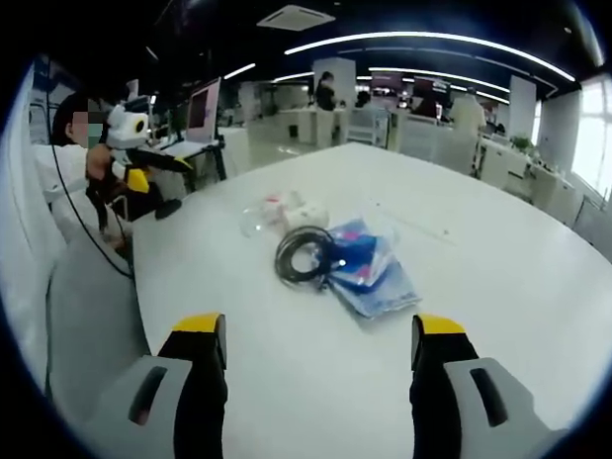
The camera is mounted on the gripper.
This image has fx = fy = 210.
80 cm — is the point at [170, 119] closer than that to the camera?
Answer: No.
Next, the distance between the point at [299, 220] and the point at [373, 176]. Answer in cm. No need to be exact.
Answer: 42 cm.
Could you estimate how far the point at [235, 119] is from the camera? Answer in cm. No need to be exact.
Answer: 469 cm.
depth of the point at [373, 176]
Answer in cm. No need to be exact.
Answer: 70 cm.
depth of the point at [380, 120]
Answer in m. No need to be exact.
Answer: 2.66 m.
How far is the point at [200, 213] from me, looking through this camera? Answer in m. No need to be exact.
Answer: 0.55 m.
